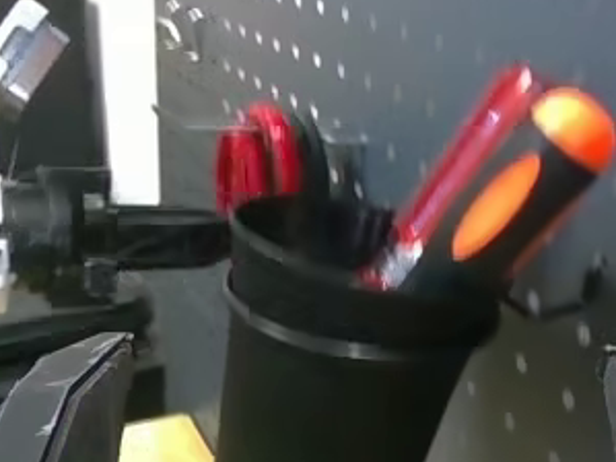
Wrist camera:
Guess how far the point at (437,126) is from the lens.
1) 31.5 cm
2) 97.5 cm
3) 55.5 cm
1)
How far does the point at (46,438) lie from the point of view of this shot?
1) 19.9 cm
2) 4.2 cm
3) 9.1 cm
3)
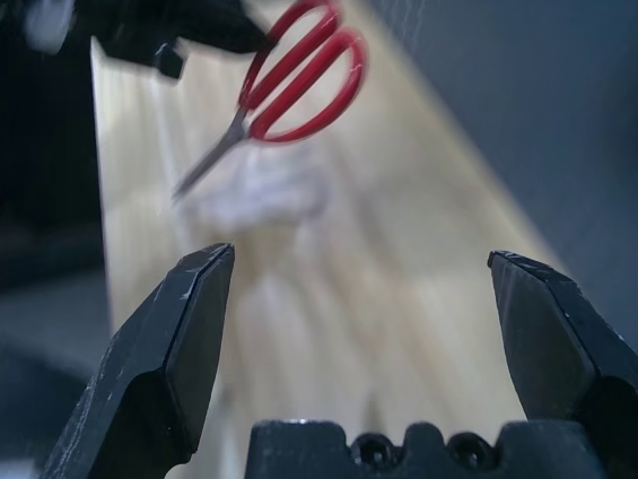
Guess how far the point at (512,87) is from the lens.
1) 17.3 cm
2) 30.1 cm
2)
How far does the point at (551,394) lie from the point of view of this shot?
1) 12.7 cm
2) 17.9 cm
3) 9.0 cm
3)
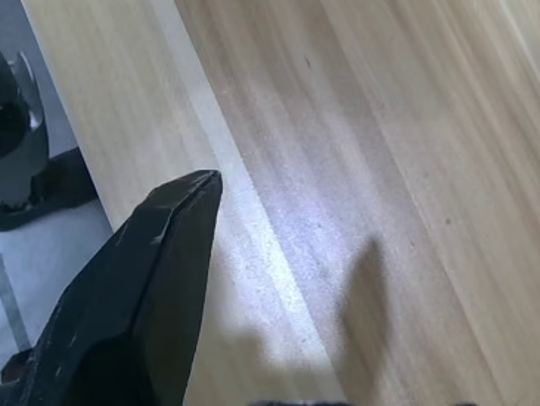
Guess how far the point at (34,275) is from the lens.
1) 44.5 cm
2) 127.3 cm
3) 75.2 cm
3)
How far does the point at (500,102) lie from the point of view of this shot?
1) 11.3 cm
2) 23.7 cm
2)
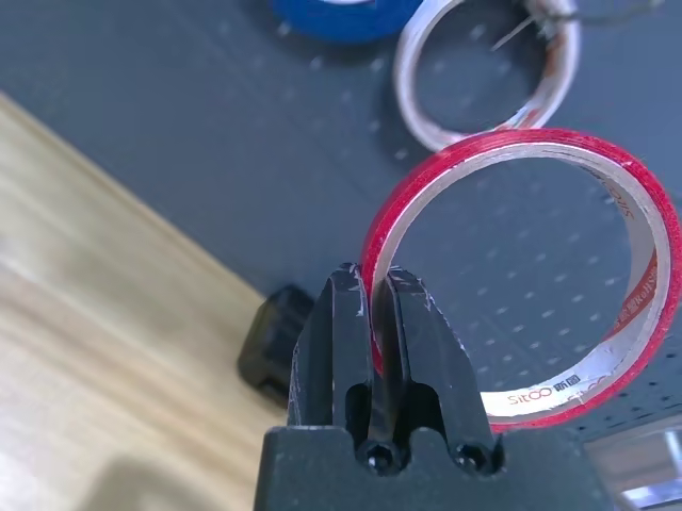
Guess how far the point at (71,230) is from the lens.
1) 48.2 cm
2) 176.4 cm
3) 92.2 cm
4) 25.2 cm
4)
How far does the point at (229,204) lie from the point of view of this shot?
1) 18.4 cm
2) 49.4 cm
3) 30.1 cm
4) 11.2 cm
3)
